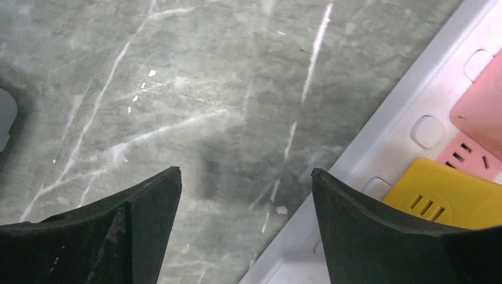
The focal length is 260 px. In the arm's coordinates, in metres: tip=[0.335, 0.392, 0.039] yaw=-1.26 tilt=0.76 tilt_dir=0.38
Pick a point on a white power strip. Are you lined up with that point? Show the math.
White power strip: at (408, 131)
Spot straight below the gripper: (250, 163)
Offset right in the picture ≈ 0.091 m
Offset up in the picture ≈ 0.024 m
Picture right, in the arm's axes = (cos(yaw), sin(yaw)) = (cos(-1.26), sin(-1.26)) = (0.306, -0.952)
Picture up, in the arm's axes = (-sin(yaw), cos(yaw)) = (0.952, 0.306)
Move = offset right · picture right + offset up · picture up = 0.091 · (0.306, -0.952) + 0.024 · (0.952, 0.306) = (0.051, -0.079) m
Target = tip + move = (0.335, 0.392) + (0.051, -0.079) = (0.386, 0.313) m
Length of the move = √(0.051² + (-0.079)²) = 0.094 m
Lined up (within 0.02 m)? 0.094 ≥ 0.02, so no
